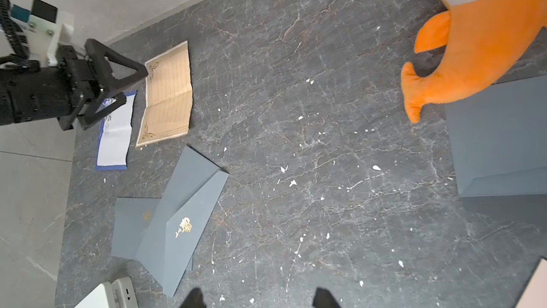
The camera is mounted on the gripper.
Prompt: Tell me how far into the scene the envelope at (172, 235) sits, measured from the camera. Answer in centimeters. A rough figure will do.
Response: The envelope at (172, 235) sits about 45 centimeters away.

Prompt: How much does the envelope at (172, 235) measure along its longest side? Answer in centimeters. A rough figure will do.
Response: I'd say 22 centimeters.

